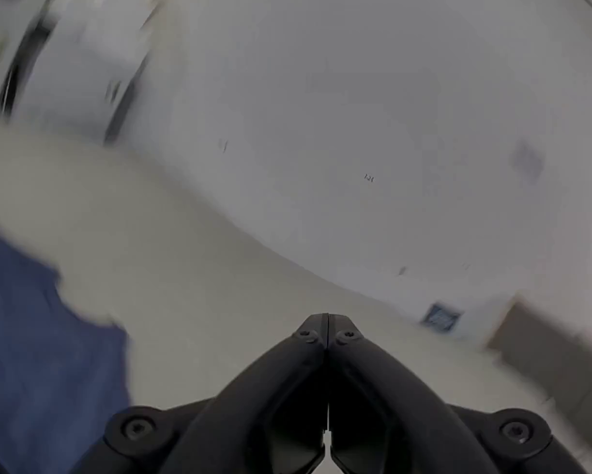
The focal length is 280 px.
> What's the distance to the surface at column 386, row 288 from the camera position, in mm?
1187 millimetres
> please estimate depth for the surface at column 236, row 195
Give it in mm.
1220 millimetres
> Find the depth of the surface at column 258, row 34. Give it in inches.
42.4 inches
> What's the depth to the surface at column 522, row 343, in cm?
85.6 centimetres
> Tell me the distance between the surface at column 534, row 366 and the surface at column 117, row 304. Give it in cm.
132.3 centimetres
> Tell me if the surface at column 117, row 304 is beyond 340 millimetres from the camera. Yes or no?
yes
